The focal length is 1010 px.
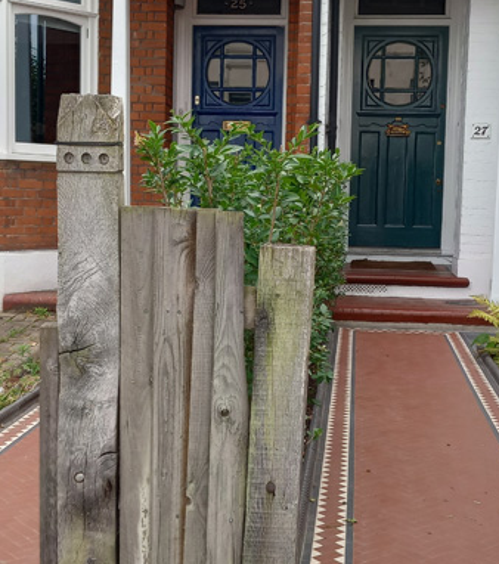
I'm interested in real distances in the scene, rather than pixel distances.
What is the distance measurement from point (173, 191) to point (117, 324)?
208 centimetres

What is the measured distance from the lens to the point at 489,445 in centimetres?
585

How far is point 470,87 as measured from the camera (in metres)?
10.3

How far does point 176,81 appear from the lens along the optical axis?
1146cm

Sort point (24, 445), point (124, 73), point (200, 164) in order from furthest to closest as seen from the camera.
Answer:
point (124, 73) → point (24, 445) → point (200, 164)

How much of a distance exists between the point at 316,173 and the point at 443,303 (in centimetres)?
467

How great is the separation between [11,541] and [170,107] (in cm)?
742

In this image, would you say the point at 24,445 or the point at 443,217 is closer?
the point at 24,445

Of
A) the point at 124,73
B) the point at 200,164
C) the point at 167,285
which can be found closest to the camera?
the point at 167,285

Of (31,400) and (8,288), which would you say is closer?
(31,400)

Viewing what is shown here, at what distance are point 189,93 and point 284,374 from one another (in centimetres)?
892

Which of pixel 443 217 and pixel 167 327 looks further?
pixel 443 217

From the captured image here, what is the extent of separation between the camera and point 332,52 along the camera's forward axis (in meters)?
10.3

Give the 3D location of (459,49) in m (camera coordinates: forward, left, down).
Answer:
(10.90, -2.26, -2.49)

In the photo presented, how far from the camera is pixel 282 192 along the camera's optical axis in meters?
4.87

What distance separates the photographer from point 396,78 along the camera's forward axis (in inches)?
445

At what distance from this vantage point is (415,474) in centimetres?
533

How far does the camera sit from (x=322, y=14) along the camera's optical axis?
9.72 m

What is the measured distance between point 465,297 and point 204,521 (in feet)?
23.8

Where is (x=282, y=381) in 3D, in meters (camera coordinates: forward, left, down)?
(2.97, -0.10, 0.30)

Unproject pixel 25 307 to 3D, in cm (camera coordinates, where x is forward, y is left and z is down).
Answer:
(1000, 222, 26)

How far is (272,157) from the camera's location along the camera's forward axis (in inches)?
185

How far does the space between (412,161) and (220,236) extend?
338 inches
